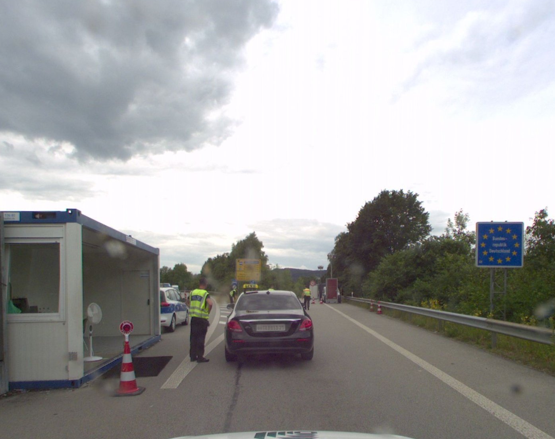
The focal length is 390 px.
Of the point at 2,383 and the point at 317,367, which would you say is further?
the point at 317,367

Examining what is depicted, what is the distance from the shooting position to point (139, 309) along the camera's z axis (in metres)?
11.7

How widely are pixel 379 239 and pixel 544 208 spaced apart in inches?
1135

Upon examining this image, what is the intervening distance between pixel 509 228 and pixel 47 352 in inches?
526

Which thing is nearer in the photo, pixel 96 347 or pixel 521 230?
pixel 96 347

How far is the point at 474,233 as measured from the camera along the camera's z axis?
1293cm

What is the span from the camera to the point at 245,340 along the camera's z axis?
6.89 meters

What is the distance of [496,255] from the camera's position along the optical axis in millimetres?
12685

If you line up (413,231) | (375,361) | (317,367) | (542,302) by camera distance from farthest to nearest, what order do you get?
(413,231), (542,302), (375,361), (317,367)

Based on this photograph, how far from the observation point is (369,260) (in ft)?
134

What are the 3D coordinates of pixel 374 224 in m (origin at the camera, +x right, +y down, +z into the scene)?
(10.51, 0.73, 41.88)

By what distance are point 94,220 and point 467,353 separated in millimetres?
8205

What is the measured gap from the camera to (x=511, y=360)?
24.8 ft

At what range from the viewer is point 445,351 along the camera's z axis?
858 centimetres

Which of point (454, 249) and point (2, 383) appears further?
point (454, 249)

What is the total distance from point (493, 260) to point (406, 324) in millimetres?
4408

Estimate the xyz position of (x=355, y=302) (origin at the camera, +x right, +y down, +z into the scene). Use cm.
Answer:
(784, 824, 3772)

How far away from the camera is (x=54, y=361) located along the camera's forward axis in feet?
19.0

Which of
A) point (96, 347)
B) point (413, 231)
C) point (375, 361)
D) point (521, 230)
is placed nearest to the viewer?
point (375, 361)

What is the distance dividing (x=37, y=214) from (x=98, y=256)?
596 cm

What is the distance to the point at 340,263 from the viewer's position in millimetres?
60147

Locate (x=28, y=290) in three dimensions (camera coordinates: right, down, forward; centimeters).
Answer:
(-582, 166, 892)

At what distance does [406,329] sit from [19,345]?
11.6m
